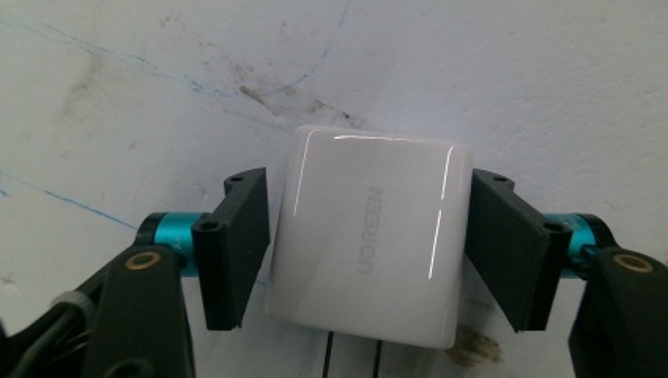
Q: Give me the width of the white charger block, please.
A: 43 mm, roughly.
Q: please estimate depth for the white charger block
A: 80 mm, roughly.
